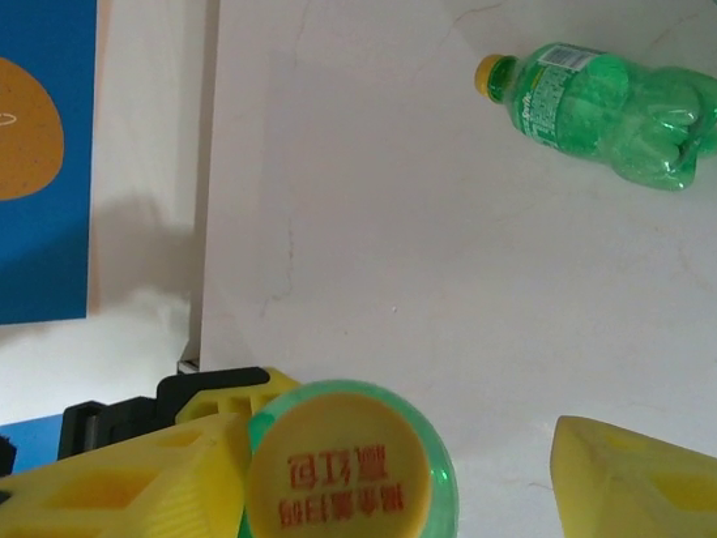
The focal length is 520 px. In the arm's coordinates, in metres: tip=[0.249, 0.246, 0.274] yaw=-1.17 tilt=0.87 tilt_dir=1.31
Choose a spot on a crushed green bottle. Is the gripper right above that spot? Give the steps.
Crushed green bottle: pixel (593, 105)
Spot straight below the gripper: (401, 439)
Error right in the image ≈ -0.046 m (as if seen from straight overhead; perspective puts the point's pixel right of the landing spot)
Error up in the image ≈ 0.119 m
Image right, in the arm's axes = (cos(yaw), sin(yaw)) = (cos(-1.17), sin(-1.17)) = (0.390, -0.921)
Image up, in the arm's axes = (-sin(yaw), cos(yaw)) = (0.921, 0.390)
Move = error right * image right + error up * image up = -0.046 * (0.390, -0.921) + 0.119 * (0.921, 0.390) = (0.092, 0.089) m
New position = tip + move = (0.249, 0.246) + (0.092, 0.089) = (0.341, 0.335) m
Distance to move = sqrt(0.092^2 + 0.089^2) = 0.128 m
Lined up (within 0.02 m)? 0.128 >= 0.02, so no
